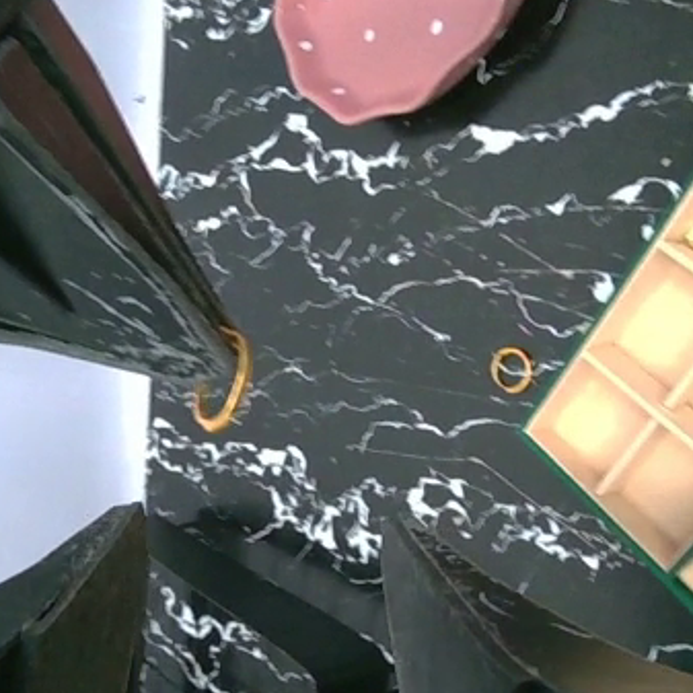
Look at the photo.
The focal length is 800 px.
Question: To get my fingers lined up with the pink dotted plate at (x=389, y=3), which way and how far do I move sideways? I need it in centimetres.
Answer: right: 6.3

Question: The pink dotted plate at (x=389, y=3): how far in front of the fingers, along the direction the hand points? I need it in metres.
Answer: 0.367

